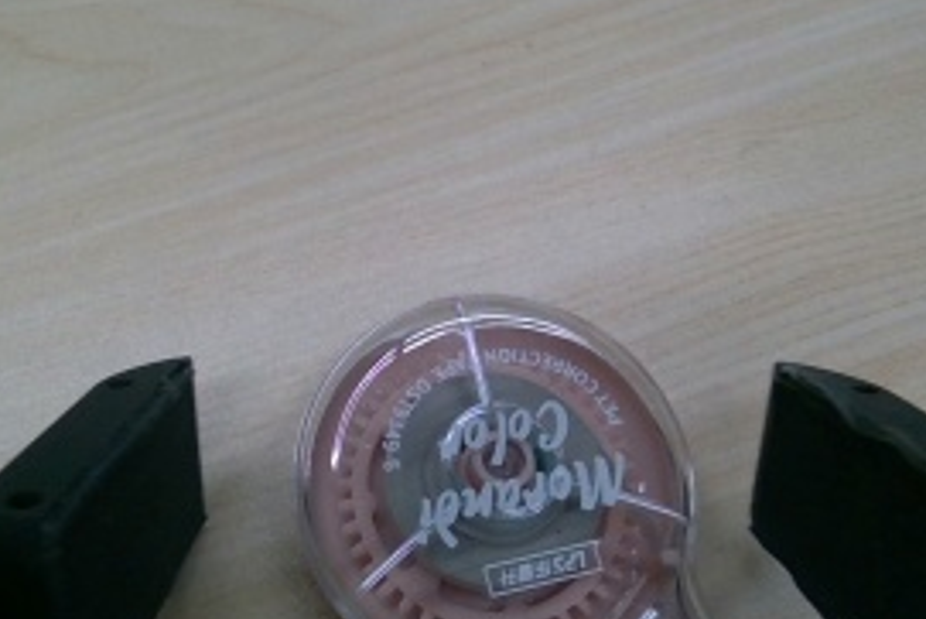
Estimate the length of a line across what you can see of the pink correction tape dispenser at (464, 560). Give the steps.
True size ≈ 5.0 cm
Opposite edges: (324, 588), (693, 515)
Size in pixels = √((693 - 324)² + (588 - 515)²) = 376 px
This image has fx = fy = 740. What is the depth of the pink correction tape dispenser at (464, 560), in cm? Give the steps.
Depth = focal length × true size / size in pixels = 740 × 5.0 / 376 = 9.8 cm
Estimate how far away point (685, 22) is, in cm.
15.5
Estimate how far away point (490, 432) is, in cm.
9.8
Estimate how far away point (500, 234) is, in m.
0.128
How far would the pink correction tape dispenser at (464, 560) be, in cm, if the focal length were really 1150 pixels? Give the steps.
Depth = focal length × true size / size in pixels = 1150 × 5.0 / 376 = 15.3 cm
